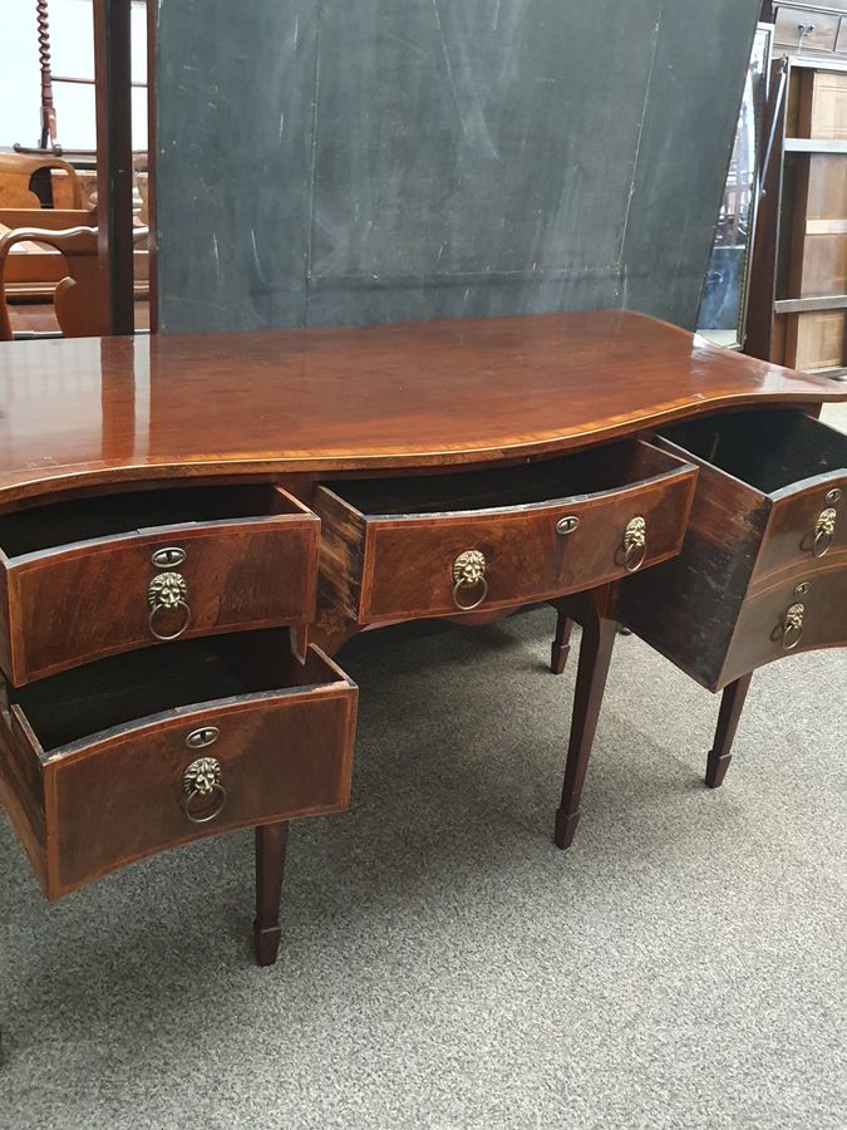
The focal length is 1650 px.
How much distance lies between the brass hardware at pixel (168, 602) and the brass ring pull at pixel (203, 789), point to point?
The distance is about 25.1 centimeters.
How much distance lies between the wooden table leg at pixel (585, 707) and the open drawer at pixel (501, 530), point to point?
The distance is about 56.3 centimeters.
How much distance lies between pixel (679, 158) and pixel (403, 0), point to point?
The distance is about 82.8 centimeters.
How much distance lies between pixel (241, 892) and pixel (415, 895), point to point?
The distance is about 28.2 centimeters.
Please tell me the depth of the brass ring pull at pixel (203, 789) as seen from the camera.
That's 213.6 centimeters.
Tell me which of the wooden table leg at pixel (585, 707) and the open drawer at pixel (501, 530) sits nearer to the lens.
The open drawer, it seems.
